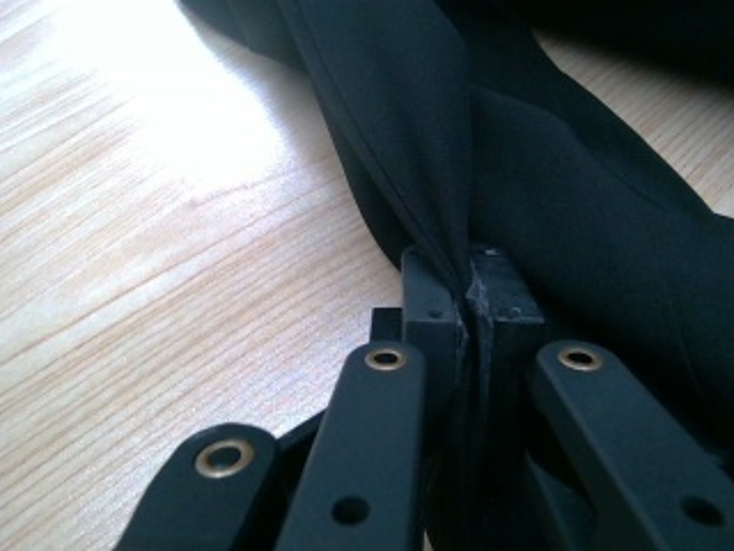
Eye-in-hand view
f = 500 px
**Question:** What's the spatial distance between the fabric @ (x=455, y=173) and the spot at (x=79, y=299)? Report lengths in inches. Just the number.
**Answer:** 4.0

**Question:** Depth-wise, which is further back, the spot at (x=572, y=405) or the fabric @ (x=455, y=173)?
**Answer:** fabric @ (x=455, y=173)

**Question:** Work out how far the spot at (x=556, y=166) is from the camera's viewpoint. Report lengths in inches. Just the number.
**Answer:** 4.1

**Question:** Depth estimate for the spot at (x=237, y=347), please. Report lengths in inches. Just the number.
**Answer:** 4.6

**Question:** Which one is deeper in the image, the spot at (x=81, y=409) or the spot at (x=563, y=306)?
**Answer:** spot at (x=81, y=409)

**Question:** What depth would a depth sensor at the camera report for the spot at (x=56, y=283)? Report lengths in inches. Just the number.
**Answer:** 5.3

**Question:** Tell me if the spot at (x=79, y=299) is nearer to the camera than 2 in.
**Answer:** No.

